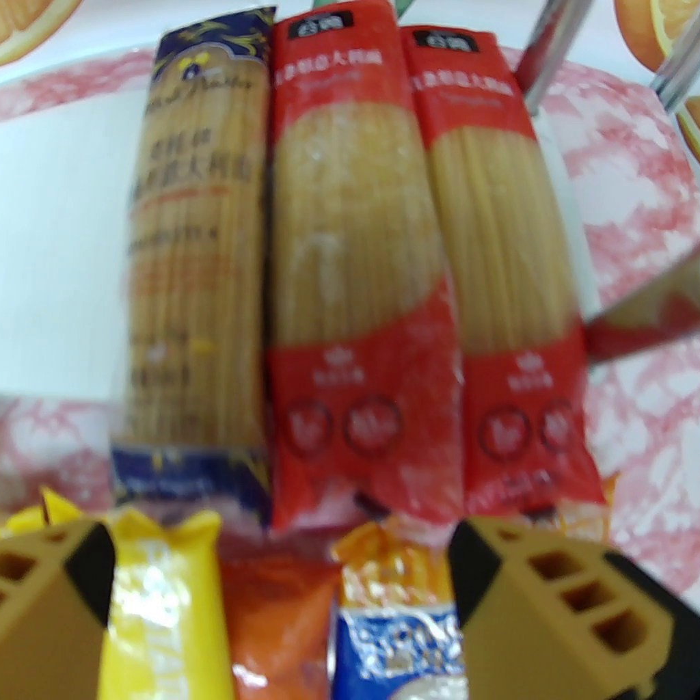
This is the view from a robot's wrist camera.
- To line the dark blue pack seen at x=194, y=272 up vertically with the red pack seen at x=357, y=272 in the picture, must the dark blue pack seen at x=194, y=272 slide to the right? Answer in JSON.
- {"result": "yes"}
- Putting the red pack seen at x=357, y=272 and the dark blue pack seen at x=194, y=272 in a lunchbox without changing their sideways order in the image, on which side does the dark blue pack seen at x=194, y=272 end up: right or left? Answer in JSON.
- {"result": "left"}
